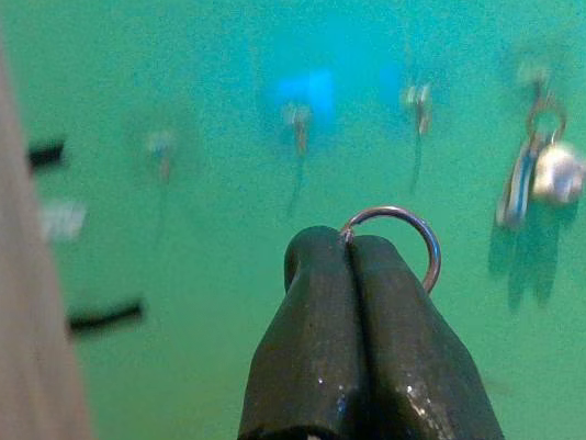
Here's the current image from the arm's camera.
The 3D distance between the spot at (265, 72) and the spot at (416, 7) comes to 4.4 inches.
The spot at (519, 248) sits 12.5 inches from the camera.
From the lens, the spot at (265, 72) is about 11.9 inches away.
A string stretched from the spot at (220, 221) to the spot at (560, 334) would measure 10.5 inches.
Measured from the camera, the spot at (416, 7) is 11.7 inches away.
